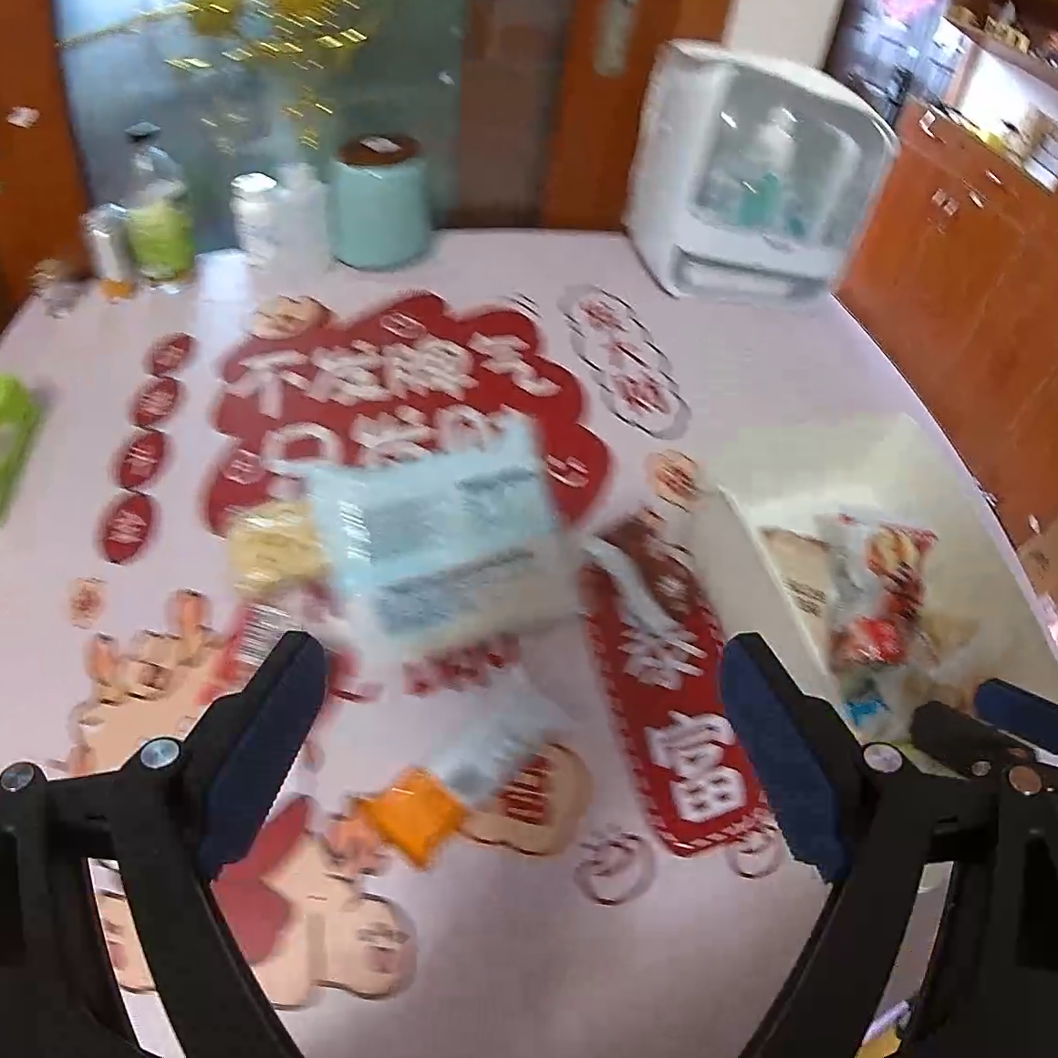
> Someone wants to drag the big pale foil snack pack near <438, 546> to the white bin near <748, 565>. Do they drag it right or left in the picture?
right
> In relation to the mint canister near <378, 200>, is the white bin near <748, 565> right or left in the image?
right
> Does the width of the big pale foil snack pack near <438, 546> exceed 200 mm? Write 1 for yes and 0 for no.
0
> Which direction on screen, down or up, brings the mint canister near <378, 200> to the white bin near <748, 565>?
down
